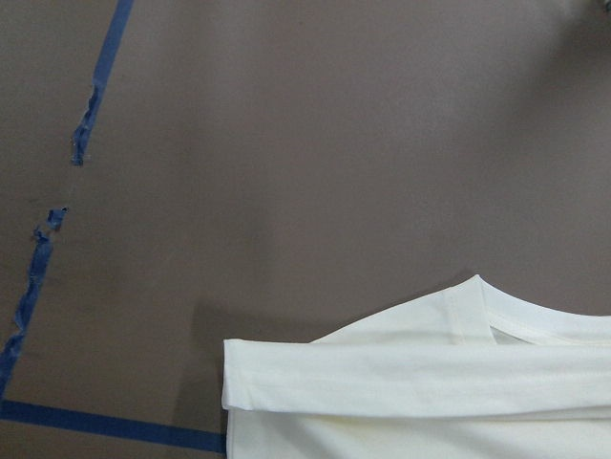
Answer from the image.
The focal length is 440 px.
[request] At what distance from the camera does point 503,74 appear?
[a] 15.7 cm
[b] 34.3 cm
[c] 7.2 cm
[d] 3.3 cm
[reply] [b] 34.3 cm
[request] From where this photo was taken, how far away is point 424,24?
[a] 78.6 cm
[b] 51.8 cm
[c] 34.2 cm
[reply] [c] 34.2 cm
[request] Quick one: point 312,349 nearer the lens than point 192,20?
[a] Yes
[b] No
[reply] [a] Yes
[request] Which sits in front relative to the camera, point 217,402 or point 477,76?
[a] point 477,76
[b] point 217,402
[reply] [b] point 217,402
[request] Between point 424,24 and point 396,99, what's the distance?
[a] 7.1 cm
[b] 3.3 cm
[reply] [a] 7.1 cm
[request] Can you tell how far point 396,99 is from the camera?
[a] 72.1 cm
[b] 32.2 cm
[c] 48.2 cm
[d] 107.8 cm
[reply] [b] 32.2 cm
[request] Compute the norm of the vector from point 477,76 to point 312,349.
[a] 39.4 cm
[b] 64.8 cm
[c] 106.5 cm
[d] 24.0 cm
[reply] [d] 24.0 cm
